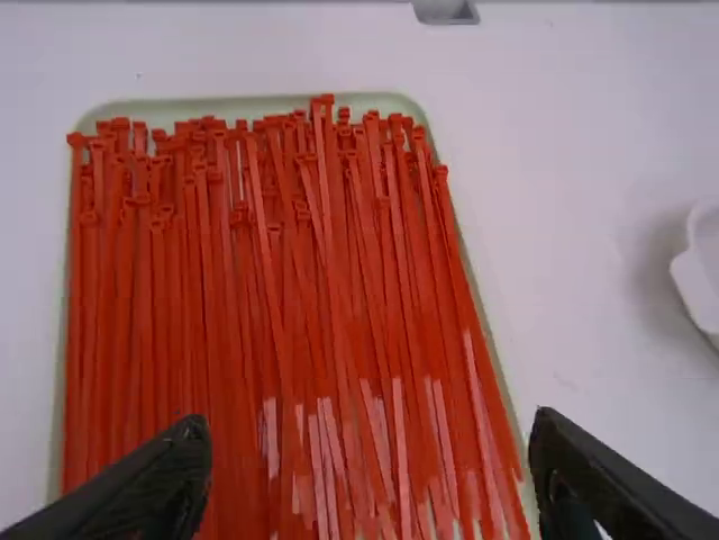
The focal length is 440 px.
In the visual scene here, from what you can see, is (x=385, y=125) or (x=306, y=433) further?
(x=385, y=125)

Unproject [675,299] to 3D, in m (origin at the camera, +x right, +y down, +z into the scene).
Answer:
(0.238, 0.020, 0.337)

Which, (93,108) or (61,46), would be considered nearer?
(93,108)

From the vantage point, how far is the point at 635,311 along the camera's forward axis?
32.8cm

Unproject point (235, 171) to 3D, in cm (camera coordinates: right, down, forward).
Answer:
(-9.7, -7.5, 31.8)

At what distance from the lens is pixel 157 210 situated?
11.36 inches

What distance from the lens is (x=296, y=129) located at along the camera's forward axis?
33.4 centimetres

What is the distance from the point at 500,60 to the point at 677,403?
1.081 feet

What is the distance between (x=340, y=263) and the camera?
29.7 cm

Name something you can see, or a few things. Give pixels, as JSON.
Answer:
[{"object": "ties", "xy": [281, 293]}]

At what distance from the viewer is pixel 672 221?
0.37 metres

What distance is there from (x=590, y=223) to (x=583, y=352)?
4.37 inches

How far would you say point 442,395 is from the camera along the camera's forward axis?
0.27 meters

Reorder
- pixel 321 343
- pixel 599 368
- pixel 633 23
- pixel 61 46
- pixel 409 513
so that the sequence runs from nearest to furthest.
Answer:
1. pixel 409 513
2. pixel 321 343
3. pixel 599 368
4. pixel 61 46
5. pixel 633 23

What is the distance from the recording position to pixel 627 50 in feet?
1.49

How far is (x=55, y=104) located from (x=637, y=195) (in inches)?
18.53

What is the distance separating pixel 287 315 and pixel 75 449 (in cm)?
13.3

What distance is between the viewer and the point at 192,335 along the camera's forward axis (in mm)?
265
